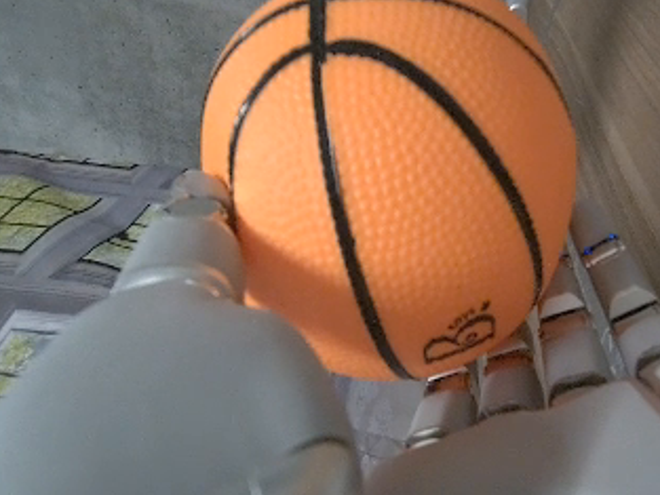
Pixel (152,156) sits 106 cm from the camera.
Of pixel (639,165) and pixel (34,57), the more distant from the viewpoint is pixel (34,57).
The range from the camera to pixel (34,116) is 107 cm.
